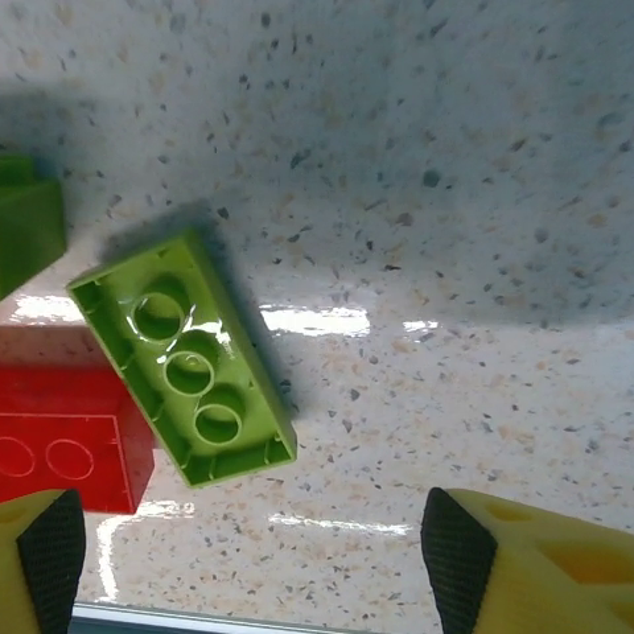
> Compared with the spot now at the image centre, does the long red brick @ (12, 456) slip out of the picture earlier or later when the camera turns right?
Earlier
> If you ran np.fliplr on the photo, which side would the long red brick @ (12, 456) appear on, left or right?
Right
